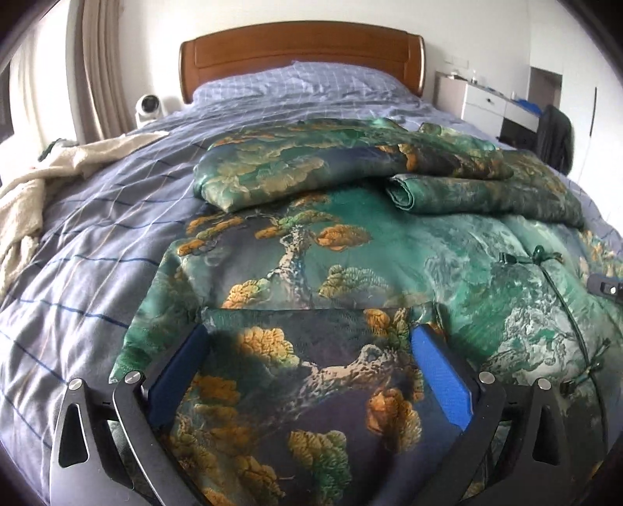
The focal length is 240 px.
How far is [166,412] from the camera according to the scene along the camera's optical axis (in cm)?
5.7

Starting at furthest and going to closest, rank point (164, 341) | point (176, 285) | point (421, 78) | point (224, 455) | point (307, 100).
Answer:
point (421, 78) → point (307, 100) → point (176, 285) → point (164, 341) → point (224, 455)

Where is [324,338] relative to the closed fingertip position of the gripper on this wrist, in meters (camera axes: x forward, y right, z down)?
(-0.031, 0.006, 0.000)

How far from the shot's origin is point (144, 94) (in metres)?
1.345

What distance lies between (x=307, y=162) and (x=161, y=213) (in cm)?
14.0

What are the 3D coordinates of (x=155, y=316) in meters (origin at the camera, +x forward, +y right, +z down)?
(0.105, -0.080, 0.031)

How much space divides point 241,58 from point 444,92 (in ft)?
4.941

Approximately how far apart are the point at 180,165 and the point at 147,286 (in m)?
0.226

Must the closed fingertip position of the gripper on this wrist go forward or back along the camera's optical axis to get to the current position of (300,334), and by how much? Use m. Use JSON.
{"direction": "back", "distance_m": 0.029}

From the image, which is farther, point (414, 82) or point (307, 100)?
point (414, 82)

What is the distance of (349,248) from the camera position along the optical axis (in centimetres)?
13.7

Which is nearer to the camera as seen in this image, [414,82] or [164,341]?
[164,341]

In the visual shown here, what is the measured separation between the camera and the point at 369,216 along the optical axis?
158mm

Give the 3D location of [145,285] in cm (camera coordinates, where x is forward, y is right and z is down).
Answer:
(12.5, -10.3, 1.8)

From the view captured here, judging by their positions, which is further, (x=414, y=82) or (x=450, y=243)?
(x=414, y=82)

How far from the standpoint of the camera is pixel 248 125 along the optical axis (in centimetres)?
38.7

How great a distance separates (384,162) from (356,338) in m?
0.138

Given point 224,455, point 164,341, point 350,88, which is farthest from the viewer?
point 350,88

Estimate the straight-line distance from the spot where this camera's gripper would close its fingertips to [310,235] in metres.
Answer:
0.051

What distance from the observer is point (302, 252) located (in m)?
0.139

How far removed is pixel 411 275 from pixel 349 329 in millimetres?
47

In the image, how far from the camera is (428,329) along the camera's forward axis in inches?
3.61

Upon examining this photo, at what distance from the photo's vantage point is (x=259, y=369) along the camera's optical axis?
91 millimetres

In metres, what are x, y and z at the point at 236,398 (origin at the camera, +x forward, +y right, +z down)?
(0.082, -0.029, 0.057)

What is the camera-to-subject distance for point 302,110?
580mm

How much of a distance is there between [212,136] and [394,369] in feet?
1.344

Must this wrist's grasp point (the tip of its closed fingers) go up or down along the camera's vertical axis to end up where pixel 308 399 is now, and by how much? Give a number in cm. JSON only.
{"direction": "down", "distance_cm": 2.0}
